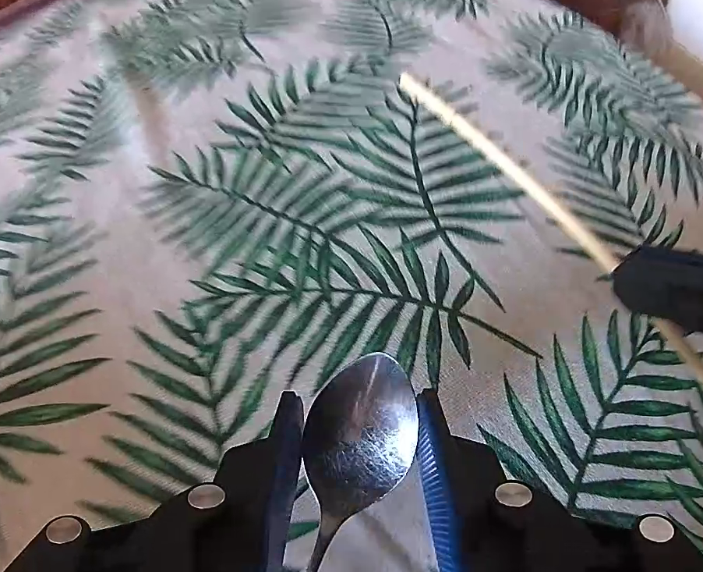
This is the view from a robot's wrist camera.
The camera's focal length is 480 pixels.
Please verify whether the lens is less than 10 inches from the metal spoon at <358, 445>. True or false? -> true
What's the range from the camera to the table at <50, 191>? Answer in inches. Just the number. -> 8.2
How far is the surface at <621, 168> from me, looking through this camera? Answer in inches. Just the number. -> 8.6
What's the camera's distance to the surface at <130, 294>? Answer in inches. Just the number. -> 6.9
